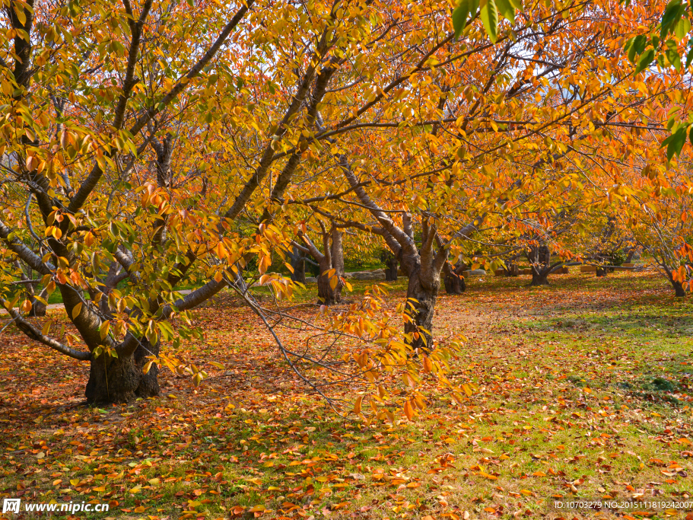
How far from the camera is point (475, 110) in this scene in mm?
5977

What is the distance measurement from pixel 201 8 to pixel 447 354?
644cm

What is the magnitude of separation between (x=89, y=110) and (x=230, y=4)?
2271 millimetres

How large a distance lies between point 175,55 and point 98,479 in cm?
458

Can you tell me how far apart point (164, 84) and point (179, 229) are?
8.92 ft

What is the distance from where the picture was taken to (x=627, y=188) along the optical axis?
3.41 m

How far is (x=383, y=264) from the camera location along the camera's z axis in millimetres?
36874

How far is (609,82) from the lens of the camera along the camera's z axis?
4138mm

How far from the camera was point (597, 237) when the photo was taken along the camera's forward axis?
71.7ft

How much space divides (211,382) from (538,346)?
682 cm

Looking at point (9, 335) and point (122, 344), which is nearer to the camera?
point (122, 344)

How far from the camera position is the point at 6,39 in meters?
3.67

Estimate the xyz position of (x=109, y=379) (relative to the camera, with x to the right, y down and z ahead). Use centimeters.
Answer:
(-338, 170, 666)

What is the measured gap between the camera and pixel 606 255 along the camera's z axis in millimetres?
23149

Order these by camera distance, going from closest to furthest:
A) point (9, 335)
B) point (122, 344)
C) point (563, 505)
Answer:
point (563, 505)
point (122, 344)
point (9, 335)

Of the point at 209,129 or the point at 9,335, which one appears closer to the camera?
the point at 209,129

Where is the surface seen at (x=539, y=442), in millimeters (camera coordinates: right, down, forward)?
(2119, 2004, 5225)

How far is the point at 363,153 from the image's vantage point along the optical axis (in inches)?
270

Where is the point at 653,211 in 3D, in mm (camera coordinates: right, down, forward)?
(2286, -363, 3567)

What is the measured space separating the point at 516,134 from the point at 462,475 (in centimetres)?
341

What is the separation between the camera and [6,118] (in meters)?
2.60

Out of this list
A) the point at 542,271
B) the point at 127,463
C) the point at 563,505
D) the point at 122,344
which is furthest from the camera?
the point at 542,271

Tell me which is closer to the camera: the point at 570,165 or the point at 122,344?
the point at 570,165
